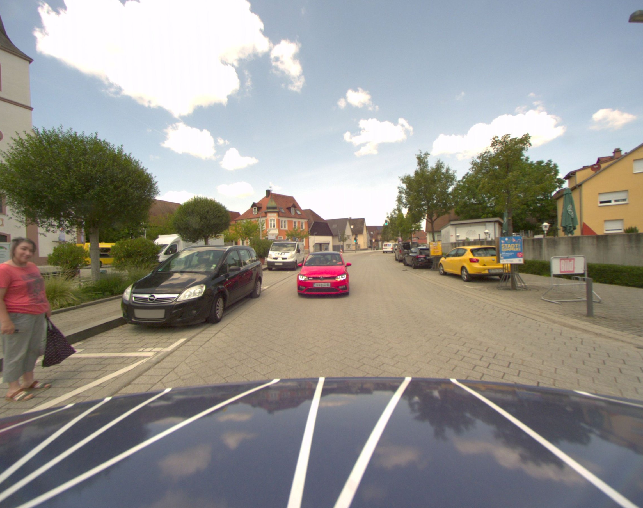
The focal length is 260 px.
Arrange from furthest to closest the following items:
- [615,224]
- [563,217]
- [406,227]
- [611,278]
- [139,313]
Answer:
[615,224] → [406,227] → [563,217] → [611,278] → [139,313]

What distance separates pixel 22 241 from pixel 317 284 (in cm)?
4286

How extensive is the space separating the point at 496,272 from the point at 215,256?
31.7ft

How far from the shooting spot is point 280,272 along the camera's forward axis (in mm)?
16166

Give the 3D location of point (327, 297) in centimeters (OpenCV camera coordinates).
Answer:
(20, 144, 847)

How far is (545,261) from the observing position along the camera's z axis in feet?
38.5

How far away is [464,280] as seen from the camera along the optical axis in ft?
33.7

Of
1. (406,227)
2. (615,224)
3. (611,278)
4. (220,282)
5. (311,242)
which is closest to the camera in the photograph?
(220,282)

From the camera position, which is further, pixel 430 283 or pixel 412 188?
pixel 412 188

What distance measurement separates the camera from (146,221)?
8480 millimetres

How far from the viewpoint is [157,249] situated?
11.6 metres

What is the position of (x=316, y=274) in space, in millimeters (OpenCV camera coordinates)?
(-154, 629, 7978)

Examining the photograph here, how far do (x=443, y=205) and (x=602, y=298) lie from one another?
327 inches

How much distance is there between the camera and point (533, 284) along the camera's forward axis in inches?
378

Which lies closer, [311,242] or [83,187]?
[83,187]

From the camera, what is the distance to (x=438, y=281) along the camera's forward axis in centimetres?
1170

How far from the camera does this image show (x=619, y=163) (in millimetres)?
24381

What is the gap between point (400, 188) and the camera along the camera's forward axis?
1596 cm

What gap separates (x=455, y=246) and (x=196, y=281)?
2247 cm

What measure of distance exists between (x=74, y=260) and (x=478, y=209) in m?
52.6

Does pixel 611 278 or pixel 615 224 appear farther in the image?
pixel 615 224

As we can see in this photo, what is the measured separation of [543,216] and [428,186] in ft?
129

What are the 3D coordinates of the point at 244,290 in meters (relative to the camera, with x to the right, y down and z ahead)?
(-1.97, 0.93, 6.51)
